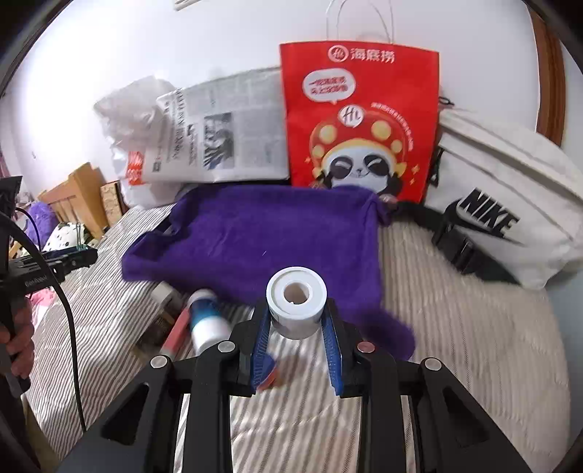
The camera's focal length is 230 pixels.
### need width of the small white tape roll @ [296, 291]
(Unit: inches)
Around 1.1 in.

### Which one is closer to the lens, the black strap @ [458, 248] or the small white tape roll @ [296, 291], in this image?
The small white tape roll.

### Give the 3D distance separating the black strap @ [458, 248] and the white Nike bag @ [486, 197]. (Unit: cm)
Around 8.6 cm.

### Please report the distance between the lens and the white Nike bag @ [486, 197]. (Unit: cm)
Around 21.7 cm.

